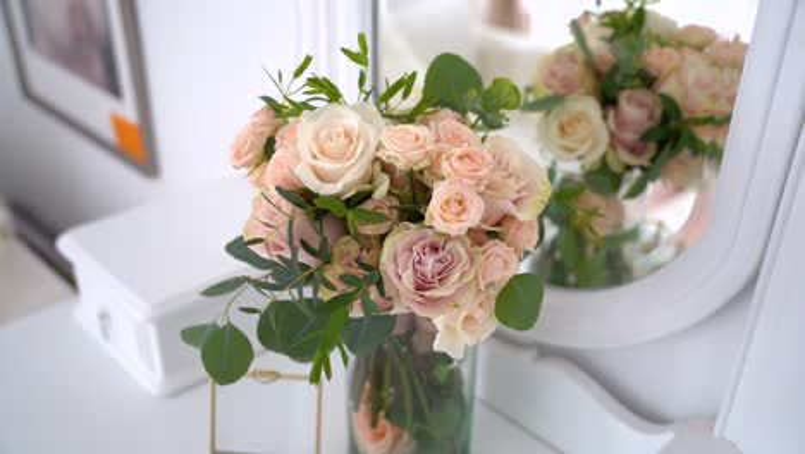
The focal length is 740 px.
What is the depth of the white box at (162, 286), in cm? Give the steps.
Edges: (172, 190), (170, 393)
Real span: about 27.0 cm
Span in pixels = sqrt((172 - 170)^2 + (393 - 190)^2) = 203 px
Depth = focal length * real span / span in pixels = 740 * 27.0 / 203 = 98.4 cm
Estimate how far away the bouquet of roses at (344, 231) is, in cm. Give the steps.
Edges: (202, 293), (543, 290)
Real span: about 28.0 cm
Span in pixels = sqrt((543 - 202)^2 + (293 - 290)^2) = 341 px
Depth = focal length * real span / span in pixels = 740 * 28.0 / 341 = 60.8 cm
